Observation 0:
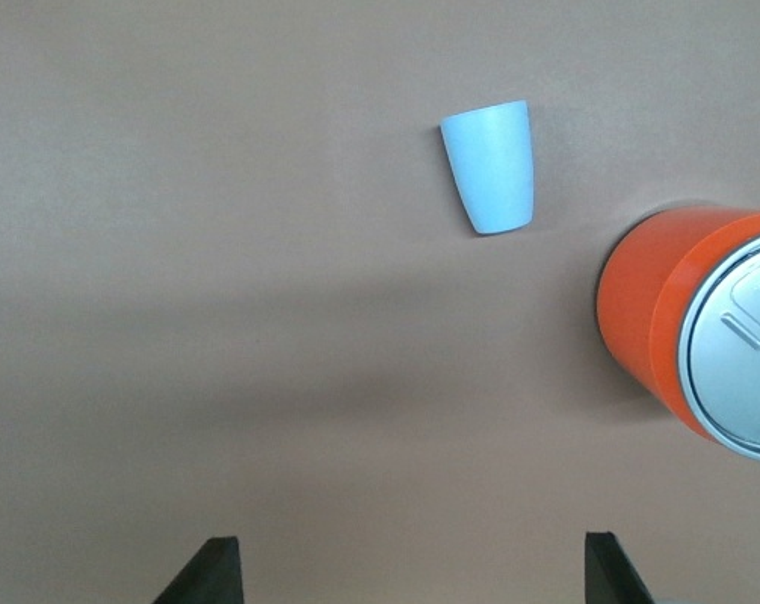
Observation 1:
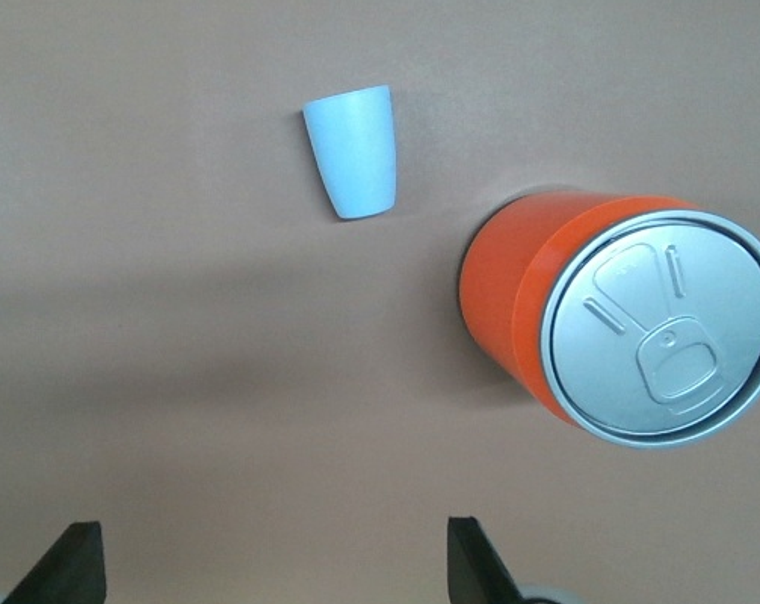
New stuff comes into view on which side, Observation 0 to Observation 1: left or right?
right
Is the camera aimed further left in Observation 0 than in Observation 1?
yes
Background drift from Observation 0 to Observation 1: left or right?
left
